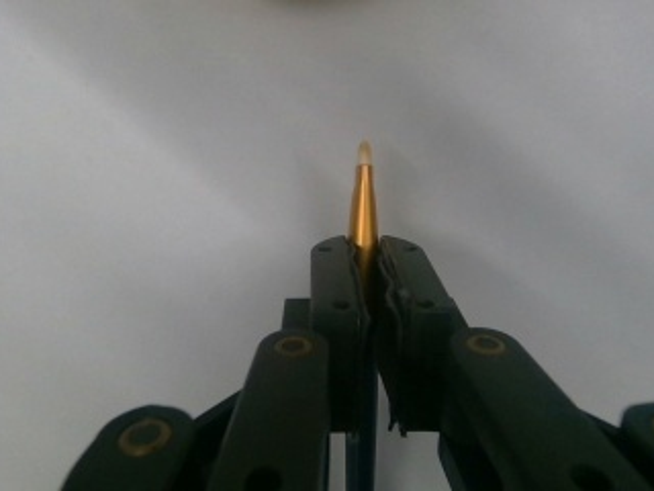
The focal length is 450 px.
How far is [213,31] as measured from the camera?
11.9 cm

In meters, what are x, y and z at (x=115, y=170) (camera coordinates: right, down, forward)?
(-0.058, -0.021, 0.122)

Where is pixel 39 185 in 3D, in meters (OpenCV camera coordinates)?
(-0.080, -0.017, 0.122)

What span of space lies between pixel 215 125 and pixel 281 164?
0.021 meters

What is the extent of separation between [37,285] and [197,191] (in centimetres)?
5.3

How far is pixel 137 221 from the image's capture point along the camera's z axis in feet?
0.404

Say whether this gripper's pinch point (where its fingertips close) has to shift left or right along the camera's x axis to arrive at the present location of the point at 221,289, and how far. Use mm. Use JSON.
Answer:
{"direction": "left", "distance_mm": 38}

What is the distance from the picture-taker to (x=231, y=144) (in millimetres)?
122

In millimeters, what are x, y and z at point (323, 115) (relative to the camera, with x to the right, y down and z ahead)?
(-1, -35, 121)

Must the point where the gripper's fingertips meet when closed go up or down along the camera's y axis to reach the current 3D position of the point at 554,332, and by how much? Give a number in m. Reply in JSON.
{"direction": "down", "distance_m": 0.018}

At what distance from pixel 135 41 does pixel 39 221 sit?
0.056 metres

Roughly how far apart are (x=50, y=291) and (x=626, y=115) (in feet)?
0.552

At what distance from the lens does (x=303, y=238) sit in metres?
0.124

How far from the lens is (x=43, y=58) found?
120 mm

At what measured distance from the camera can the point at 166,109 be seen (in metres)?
0.121

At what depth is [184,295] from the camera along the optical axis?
12.5 cm

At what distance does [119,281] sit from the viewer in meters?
0.124

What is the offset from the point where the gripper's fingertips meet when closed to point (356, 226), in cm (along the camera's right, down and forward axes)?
(-0.2, -1.1, -0.5)

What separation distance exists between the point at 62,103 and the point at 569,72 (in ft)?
0.456

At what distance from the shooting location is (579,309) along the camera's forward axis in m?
0.126

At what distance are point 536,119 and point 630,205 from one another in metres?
0.036

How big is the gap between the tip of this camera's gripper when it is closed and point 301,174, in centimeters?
3.2
